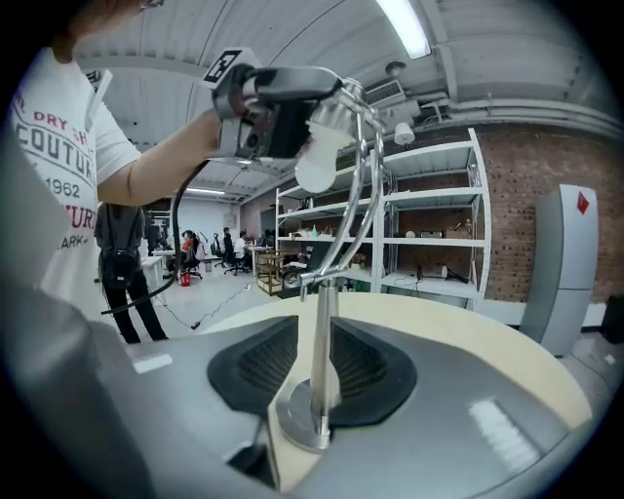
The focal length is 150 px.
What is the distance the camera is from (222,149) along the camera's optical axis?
0.489ft

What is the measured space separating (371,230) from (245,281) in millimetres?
2943

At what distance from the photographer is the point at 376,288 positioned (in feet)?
4.569

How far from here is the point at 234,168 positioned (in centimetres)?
331.1

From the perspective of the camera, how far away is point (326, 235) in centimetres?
209.0

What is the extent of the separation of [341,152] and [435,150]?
62.57 inches

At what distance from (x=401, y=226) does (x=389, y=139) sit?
1271mm

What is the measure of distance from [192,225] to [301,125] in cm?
627.5

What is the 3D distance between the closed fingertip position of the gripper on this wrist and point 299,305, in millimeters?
524

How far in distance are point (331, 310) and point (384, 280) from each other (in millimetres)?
1410

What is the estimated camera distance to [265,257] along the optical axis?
2.611m

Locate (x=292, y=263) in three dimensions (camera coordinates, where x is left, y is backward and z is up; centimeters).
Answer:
(39.8, -242.6, -29.5)

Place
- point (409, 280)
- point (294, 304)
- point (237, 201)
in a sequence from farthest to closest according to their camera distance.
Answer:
point (237, 201), point (409, 280), point (294, 304)

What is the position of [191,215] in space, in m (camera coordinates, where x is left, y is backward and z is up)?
(4.615, -4.443, 1.124)

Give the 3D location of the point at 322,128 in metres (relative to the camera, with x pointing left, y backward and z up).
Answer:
(-0.006, -0.118, 0.113)

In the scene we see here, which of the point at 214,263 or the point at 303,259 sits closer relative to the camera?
the point at 303,259

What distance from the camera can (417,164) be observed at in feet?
4.125

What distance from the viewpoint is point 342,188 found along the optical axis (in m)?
2.291

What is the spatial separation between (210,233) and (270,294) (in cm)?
429.5

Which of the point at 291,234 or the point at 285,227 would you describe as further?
the point at 285,227

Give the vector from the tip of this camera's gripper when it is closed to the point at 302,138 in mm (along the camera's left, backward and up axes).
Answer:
(11, -73, 205)

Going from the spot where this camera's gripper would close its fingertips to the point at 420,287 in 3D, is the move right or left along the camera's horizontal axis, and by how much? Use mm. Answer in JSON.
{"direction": "right", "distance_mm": 933}

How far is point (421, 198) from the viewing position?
44.60 inches

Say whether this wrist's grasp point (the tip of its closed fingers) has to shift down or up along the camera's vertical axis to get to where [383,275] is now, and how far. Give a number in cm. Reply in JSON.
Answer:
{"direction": "down", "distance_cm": 25.4}

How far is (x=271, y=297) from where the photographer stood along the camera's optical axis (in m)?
2.363

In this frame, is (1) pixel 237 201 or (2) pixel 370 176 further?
(1) pixel 237 201

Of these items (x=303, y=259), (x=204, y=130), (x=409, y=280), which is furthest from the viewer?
(x=303, y=259)
